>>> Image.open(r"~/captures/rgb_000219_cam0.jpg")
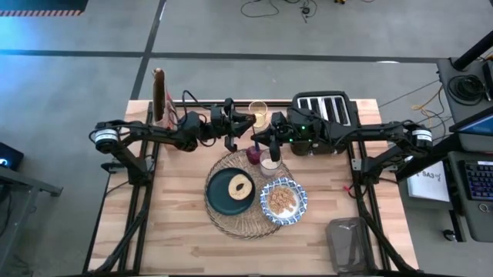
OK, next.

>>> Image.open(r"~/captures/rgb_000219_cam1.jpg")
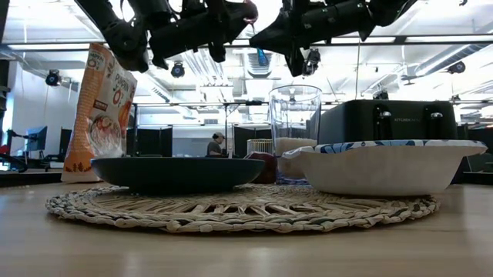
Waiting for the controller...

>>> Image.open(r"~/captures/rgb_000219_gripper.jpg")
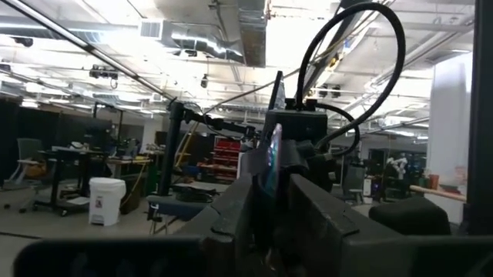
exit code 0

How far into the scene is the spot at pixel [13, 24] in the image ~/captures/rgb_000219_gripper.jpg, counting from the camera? Along the camera's viewing axis, the spot at pixel [13, 24] in the image ~/captures/rgb_000219_gripper.jpg is 3.60 m out.
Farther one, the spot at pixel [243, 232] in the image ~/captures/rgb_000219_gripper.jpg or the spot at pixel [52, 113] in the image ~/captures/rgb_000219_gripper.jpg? Of the pair the spot at pixel [243, 232] in the image ~/captures/rgb_000219_gripper.jpg and the spot at pixel [52, 113] in the image ~/captures/rgb_000219_gripper.jpg, the one farther out is the spot at pixel [52, 113] in the image ~/captures/rgb_000219_gripper.jpg.
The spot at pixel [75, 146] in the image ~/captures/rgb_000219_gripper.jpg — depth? Relative to the camera, the spot at pixel [75, 146] in the image ~/captures/rgb_000219_gripper.jpg sits at a depth of 4.00 m.
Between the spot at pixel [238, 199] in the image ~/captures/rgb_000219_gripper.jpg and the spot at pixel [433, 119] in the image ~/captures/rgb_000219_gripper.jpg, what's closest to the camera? From the camera's viewpoint, the closer of the spot at pixel [238, 199] in the image ~/captures/rgb_000219_gripper.jpg and the spot at pixel [433, 119] in the image ~/captures/rgb_000219_gripper.jpg is the spot at pixel [238, 199] in the image ~/captures/rgb_000219_gripper.jpg.
